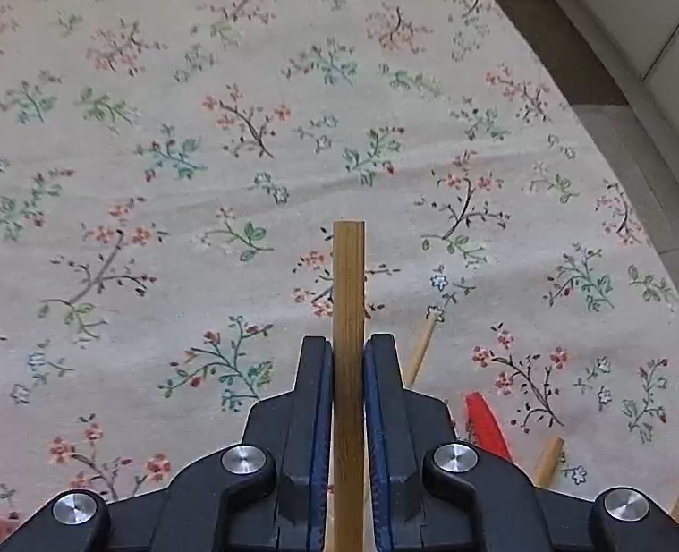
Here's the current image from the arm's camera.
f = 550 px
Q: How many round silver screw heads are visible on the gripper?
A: Four
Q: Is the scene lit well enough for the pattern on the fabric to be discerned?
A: Yes, it is adequately lit
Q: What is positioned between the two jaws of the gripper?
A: A wooden stick
Q: Which lies at a shorter distance from the camera: the floral tablecloth at 134,137 or the wooden chopstick at 349,290?
A: wooden chopstick
